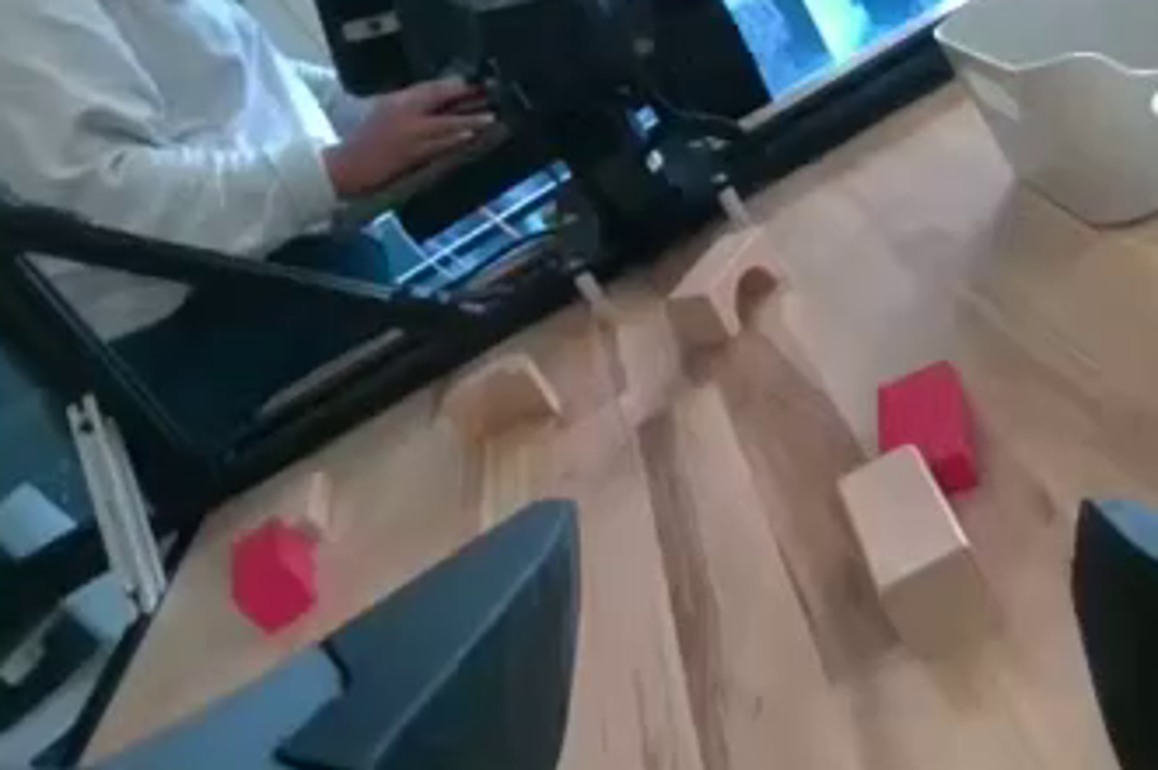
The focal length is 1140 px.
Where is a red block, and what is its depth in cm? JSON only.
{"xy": [925, 400], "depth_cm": 41.6}
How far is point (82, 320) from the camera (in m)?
0.714
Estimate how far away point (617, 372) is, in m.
0.618
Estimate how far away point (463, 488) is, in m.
0.594
